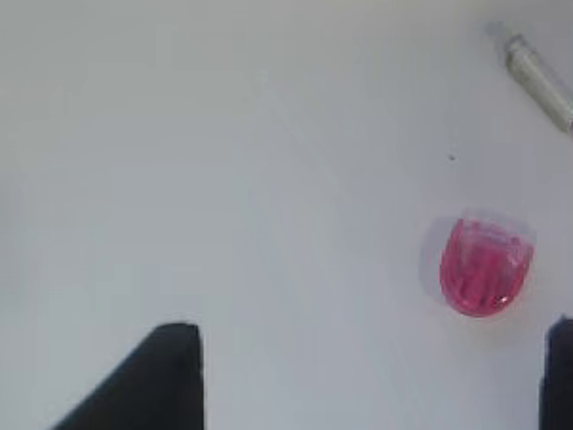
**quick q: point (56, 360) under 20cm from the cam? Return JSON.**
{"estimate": false}

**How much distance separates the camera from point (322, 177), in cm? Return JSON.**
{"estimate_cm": 43.7}

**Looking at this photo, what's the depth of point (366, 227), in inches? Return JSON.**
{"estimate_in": 17.0}

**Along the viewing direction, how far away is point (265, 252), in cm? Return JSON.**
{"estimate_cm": 43.3}

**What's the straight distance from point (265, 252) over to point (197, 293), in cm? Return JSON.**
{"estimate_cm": 3.6}

